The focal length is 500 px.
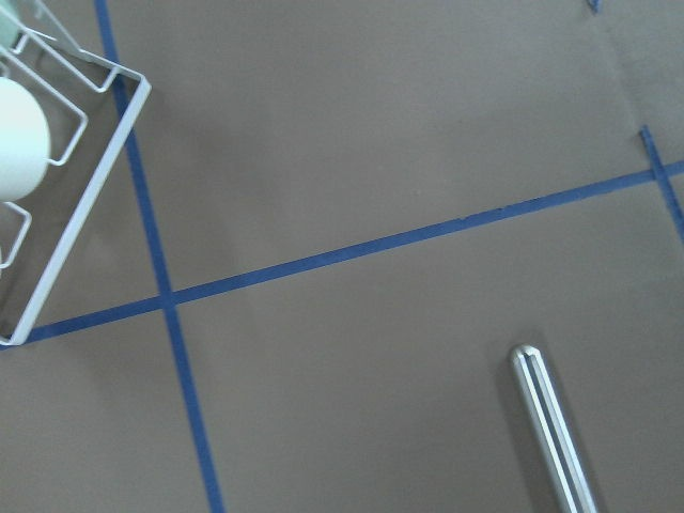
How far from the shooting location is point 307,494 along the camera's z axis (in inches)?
13.75

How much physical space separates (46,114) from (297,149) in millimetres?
199

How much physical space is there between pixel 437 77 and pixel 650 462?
13.02 inches

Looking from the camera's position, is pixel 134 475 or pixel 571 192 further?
pixel 571 192

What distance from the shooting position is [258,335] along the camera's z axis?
0.37 m

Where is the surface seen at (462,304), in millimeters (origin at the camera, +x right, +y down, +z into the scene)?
(90, 34, 374)

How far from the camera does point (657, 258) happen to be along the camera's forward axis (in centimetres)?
38.3

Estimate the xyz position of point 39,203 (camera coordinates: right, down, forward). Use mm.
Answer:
(-231, -43, 378)

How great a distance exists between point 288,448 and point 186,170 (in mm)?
222

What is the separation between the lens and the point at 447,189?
38.8 centimetres

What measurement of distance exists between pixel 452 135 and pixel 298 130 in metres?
0.12

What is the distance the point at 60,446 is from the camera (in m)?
0.35

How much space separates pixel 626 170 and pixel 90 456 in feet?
1.50

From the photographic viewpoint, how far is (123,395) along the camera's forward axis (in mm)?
357

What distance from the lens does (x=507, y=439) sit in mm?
357

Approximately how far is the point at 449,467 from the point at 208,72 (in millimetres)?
354

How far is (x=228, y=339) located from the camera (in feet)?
1.20

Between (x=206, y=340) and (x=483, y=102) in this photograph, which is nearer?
(x=206, y=340)

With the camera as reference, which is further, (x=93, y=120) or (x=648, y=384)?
(x=93, y=120)

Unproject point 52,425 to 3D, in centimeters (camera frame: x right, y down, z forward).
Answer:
(-20.6, 11.9, 35.3)

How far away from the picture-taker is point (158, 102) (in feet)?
1.29
